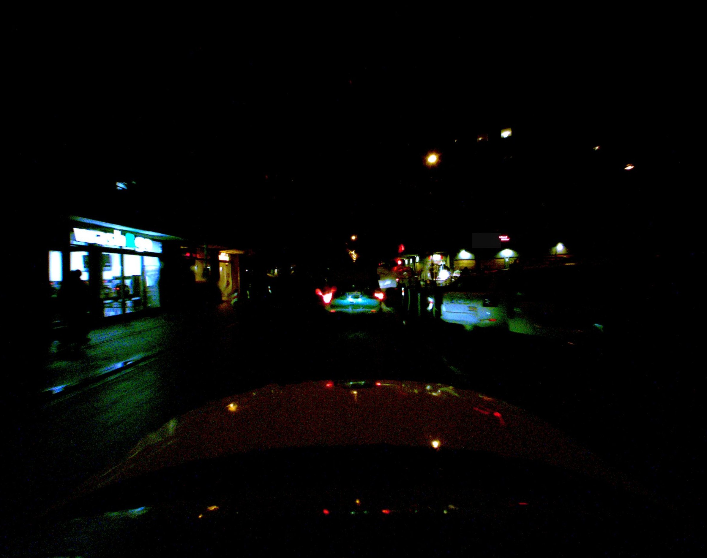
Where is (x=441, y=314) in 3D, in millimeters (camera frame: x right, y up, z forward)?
(2233, -886, 7396)

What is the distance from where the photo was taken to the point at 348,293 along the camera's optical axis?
8.87 meters

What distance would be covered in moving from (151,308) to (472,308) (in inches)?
458

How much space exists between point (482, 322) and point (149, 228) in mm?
10520

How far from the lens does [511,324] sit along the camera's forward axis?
14.1 ft

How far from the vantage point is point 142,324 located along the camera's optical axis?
8864mm

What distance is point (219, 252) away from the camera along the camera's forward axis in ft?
54.0

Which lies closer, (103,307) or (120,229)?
(103,307)

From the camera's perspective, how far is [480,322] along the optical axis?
20.5ft

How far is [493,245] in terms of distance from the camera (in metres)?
30.5

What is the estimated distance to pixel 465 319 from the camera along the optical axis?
21.3ft

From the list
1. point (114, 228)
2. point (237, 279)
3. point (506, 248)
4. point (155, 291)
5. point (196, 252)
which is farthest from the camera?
point (506, 248)

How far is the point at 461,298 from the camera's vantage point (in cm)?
666

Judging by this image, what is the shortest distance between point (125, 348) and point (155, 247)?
7.11 meters

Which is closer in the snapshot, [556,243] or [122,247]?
[122,247]

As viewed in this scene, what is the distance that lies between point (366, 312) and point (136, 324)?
278 inches

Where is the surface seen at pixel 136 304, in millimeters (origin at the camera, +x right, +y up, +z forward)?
(-7925, -911, 10431)

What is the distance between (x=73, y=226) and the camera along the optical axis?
8.06 m

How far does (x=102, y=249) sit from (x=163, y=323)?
9.74 feet

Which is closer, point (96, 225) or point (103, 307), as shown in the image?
point (103, 307)

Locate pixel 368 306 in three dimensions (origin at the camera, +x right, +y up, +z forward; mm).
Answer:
(462, -830, 8794)

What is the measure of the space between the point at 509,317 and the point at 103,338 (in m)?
8.86

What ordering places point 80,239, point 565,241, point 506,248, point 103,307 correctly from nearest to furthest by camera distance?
point 103,307 < point 80,239 < point 565,241 < point 506,248
